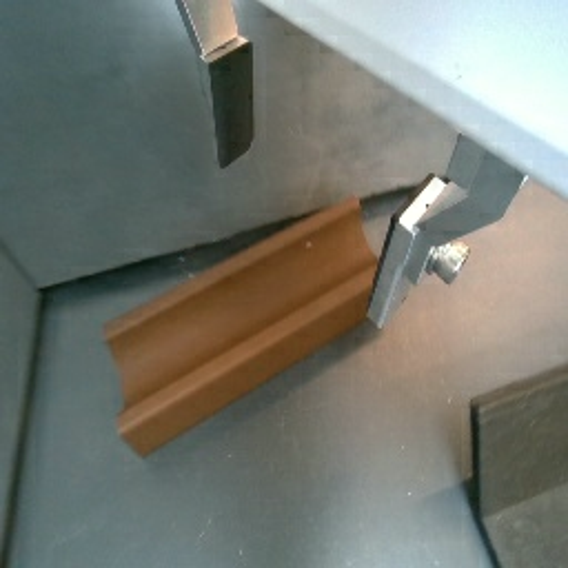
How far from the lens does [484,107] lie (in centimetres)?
6.1

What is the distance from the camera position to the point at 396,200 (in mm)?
243

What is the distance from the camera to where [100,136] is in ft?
0.662

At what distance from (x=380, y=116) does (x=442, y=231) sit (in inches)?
5.62

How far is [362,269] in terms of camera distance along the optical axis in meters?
0.197

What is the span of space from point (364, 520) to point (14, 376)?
0.181m

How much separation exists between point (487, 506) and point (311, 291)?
0.108m

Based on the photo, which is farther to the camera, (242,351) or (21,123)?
(21,123)

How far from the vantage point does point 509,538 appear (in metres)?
0.144

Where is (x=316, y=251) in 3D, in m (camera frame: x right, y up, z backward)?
(0.022, 0.015, -0.200)

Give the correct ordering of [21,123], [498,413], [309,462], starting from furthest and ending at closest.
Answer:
[21,123], [309,462], [498,413]

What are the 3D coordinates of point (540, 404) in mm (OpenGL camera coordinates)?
(109, -37, -143)

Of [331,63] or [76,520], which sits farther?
[331,63]

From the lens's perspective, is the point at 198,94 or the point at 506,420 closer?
the point at 506,420

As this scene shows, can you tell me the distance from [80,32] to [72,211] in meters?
0.076

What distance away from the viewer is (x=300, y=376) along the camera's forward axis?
0.614 feet

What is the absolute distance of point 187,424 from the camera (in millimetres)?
169

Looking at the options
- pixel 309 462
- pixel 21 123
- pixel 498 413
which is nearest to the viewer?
pixel 498 413

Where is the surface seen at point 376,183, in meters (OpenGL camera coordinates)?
(0.066, 0.052, -0.231)

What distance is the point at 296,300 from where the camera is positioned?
18.8 cm

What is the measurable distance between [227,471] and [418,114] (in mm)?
204

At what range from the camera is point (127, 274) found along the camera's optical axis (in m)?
0.220

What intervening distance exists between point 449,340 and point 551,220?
4.35 inches
